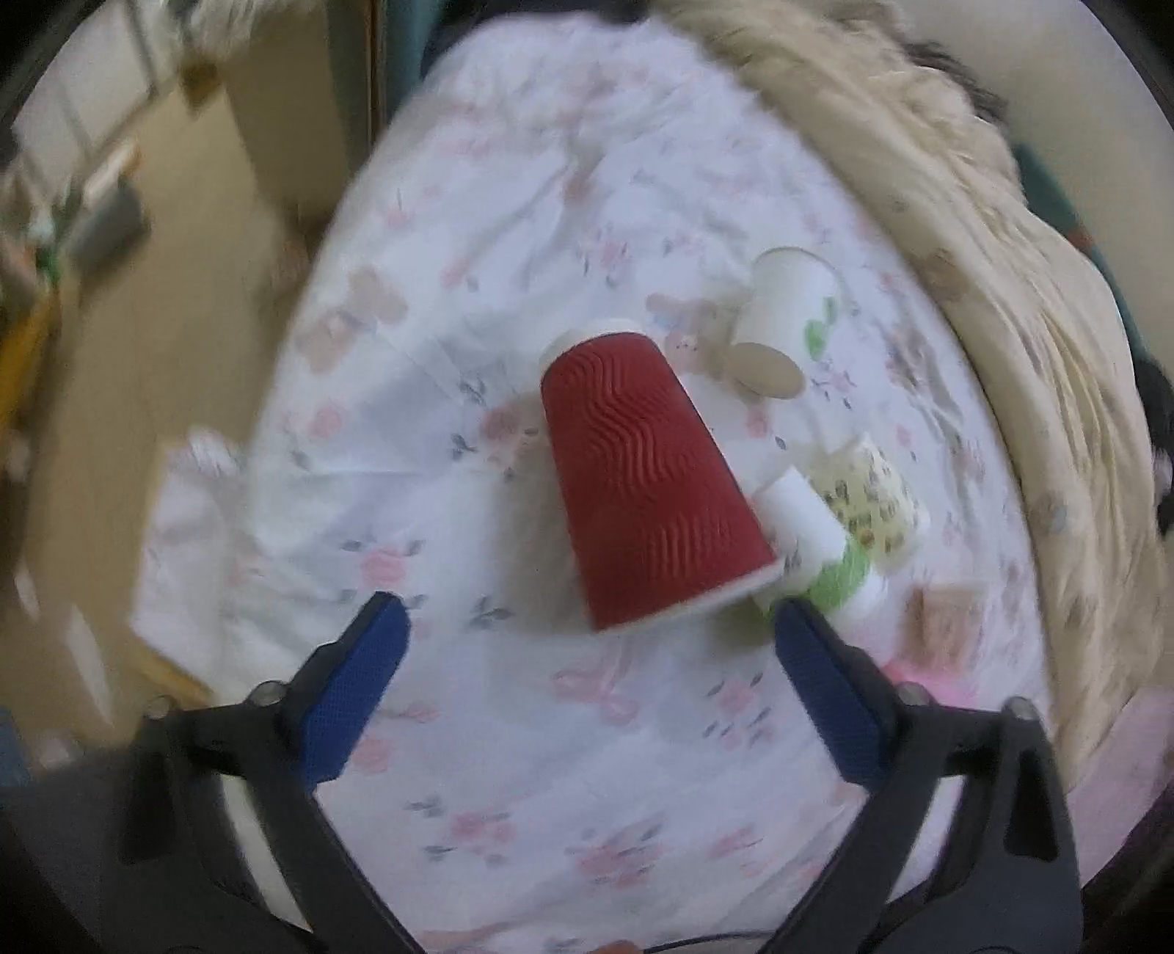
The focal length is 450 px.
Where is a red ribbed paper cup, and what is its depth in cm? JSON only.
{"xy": [666, 534], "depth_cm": 15.3}
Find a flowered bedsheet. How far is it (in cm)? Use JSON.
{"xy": [544, 783], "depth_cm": 17.7}
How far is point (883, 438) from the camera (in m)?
0.30
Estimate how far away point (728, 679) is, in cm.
22.1
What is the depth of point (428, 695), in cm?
17.0
